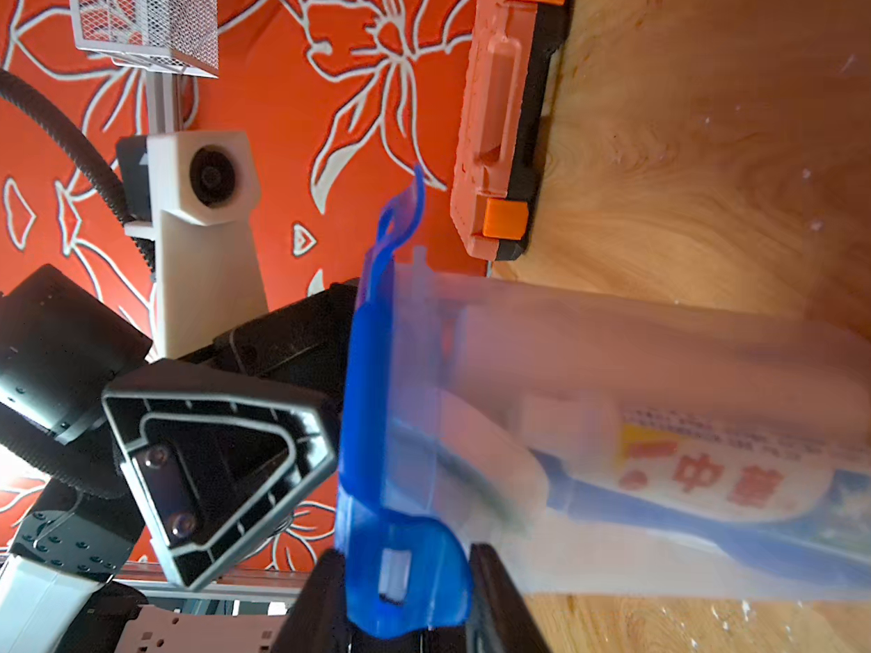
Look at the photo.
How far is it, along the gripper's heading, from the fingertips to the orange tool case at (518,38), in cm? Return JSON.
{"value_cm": 38.4}
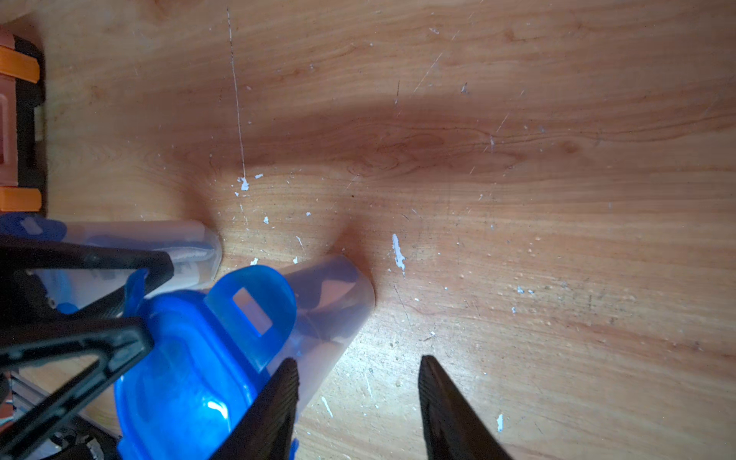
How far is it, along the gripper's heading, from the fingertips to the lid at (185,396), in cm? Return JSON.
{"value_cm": 0.9}
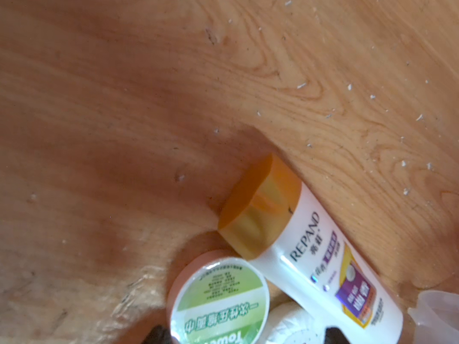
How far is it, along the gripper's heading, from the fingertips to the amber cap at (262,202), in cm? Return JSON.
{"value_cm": 3.3}
